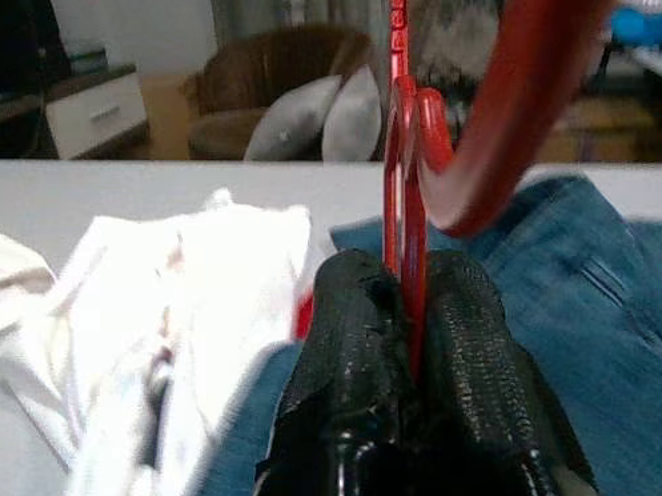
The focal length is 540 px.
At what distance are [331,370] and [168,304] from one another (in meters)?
0.348

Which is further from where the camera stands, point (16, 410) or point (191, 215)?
point (191, 215)

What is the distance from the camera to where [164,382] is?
279 millimetres

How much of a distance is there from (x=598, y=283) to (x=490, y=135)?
0.213 meters

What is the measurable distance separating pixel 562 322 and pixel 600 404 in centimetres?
3.1

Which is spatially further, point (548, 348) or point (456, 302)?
point (548, 348)

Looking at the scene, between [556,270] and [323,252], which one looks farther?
[323,252]

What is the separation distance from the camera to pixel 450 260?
0.272ft

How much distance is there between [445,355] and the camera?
6.5 centimetres

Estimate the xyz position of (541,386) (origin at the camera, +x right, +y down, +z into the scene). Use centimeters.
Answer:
(2.5, 1.7, 6.4)

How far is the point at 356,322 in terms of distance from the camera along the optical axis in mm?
70

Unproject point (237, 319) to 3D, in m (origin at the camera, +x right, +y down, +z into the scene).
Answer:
(-0.058, 0.045, 0.341)

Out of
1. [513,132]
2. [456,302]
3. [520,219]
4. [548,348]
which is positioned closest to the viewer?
[513,132]

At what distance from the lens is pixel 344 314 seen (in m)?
0.072

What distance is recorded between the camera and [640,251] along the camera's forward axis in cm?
25.5

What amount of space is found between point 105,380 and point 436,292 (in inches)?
10.36

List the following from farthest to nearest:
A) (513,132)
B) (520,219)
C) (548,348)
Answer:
1. (520,219)
2. (548,348)
3. (513,132)

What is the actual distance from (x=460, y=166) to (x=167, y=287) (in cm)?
37.3

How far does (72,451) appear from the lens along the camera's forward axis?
11.92 inches

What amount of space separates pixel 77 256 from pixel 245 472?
0.372 meters

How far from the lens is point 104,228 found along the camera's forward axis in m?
0.528

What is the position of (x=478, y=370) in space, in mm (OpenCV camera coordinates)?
(17, 14, 62)

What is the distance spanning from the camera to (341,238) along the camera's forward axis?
1.508 ft
